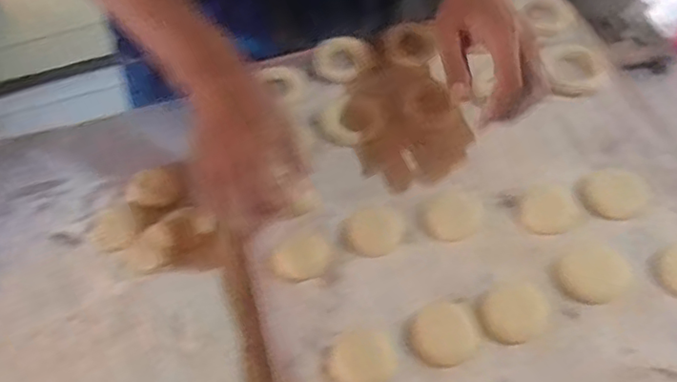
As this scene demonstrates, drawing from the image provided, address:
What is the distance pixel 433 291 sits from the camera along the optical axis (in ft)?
1.601

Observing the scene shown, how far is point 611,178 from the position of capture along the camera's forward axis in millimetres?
542

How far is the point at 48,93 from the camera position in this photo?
6.786 ft

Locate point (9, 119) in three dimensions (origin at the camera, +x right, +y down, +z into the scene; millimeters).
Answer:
(-1046, -225, 1883)

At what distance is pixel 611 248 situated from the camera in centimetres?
50.4

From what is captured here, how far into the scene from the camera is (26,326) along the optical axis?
52.7 centimetres

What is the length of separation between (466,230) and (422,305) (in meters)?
0.086

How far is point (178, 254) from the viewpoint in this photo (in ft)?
1.836

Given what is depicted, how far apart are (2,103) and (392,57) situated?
1.759 m

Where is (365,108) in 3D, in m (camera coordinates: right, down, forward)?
(0.028, -0.084, 0.606)

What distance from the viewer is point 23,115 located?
75.02 inches

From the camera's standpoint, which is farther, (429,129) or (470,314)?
(429,129)

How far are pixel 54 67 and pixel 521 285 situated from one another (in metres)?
2.295

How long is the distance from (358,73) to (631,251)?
1.043 feet

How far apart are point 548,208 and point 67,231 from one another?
1.540 feet

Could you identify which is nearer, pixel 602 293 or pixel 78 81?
pixel 602 293

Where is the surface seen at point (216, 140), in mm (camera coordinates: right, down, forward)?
(-105, -43, 510)

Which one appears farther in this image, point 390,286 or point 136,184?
point 136,184

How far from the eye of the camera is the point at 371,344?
47.0 cm

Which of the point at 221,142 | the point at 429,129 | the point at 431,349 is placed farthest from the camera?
the point at 429,129

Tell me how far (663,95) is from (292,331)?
1746mm

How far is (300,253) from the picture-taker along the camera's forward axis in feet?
1.711

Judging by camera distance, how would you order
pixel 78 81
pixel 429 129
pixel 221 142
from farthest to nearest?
1. pixel 78 81
2. pixel 429 129
3. pixel 221 142
